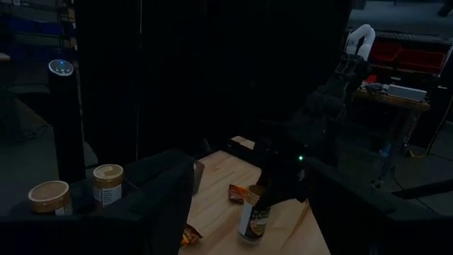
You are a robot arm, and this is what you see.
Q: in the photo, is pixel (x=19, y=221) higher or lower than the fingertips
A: lower
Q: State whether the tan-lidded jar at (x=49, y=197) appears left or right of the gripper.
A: left
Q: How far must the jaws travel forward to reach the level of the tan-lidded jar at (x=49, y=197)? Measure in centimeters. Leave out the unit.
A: 23.0
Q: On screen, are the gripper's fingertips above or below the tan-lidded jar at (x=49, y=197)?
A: above
